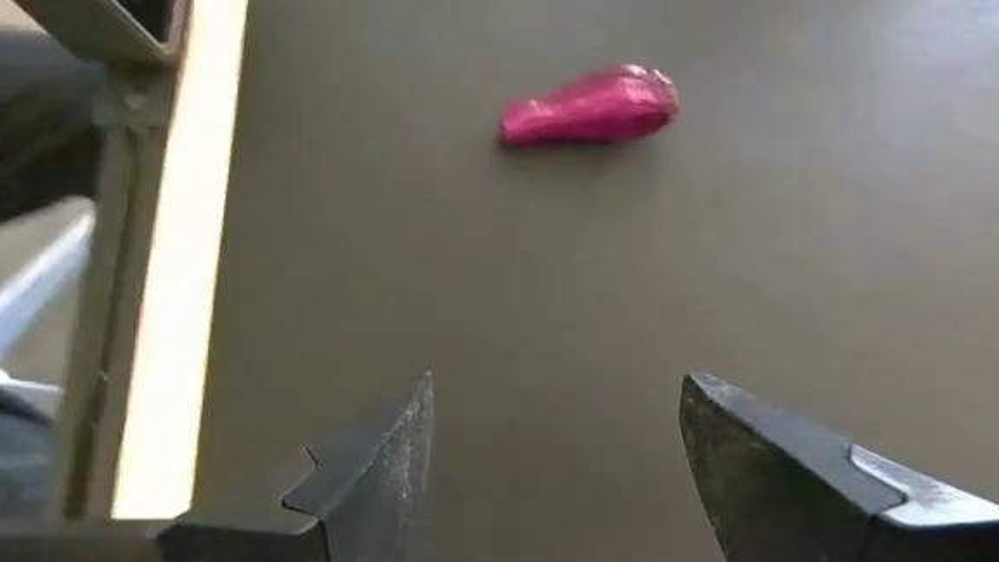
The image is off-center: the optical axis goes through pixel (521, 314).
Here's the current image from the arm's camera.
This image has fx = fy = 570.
quick one: x, y, z of the lone vegetable from the camera in centimeters? axes x right, y down, z forward. (2.4, -7.1, 19.0)
